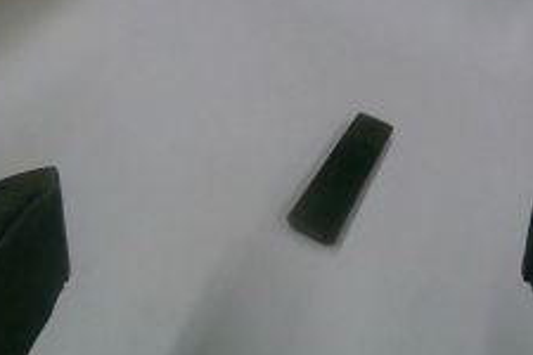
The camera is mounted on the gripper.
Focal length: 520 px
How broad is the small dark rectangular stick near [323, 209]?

Approximately 0.7 in

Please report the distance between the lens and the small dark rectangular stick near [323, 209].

Approximately 7.3 in

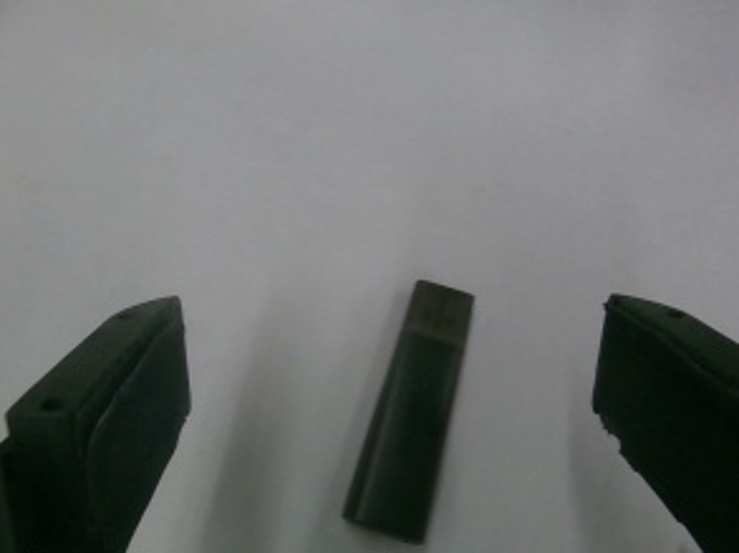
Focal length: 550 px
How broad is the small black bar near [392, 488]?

Approximately 0.7 in

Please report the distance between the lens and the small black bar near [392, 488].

Approximately 4.8 in

